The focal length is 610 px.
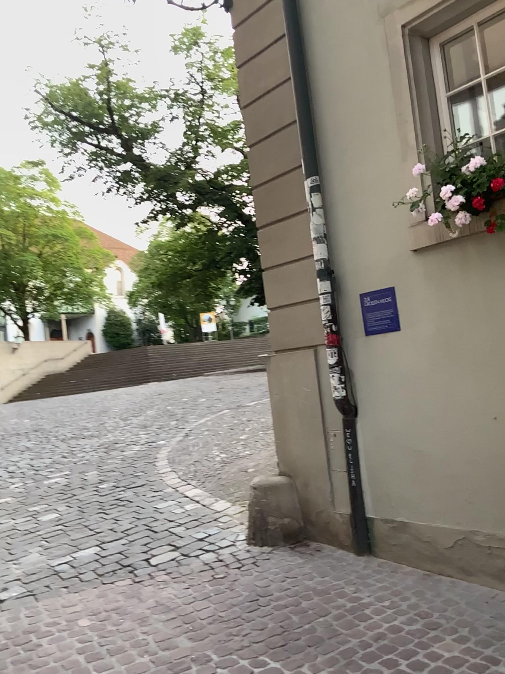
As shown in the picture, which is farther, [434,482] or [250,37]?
[250,37]

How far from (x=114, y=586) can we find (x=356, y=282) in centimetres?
248

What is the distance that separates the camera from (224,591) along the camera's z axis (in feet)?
12.0

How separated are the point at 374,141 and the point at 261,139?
1.09 meters

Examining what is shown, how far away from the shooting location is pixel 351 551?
13.4 ft

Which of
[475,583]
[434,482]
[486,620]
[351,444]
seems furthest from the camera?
[351,444]

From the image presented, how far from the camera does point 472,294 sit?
3.40 metres

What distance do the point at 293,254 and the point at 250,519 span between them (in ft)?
6.40

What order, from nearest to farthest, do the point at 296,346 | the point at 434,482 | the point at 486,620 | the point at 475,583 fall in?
the point at 486,620 < the point at 475,583 < the point at 434,482 < the point at 296,346

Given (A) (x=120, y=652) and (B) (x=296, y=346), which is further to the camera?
(B) (x=296, y=346)

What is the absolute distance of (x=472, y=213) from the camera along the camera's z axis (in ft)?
10.8

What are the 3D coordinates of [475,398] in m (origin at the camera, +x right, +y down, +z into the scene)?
(1.24, 0.34, 3.42)

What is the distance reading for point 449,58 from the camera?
3.76 metres

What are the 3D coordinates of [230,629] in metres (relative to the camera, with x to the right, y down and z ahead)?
(-0.12, 1.51, 3.18)

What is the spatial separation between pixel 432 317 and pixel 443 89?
1.43 m

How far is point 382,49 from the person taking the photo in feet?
12.4

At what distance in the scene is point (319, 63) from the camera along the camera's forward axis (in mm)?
4131

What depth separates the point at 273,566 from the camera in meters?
4.01

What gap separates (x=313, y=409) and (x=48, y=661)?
2.23 meters

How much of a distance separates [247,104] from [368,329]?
6.81 ft

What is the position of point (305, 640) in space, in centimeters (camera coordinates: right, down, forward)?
(26, 148, 299)

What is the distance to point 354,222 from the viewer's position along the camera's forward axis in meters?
4.03

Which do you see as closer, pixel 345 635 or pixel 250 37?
pixel 345 635
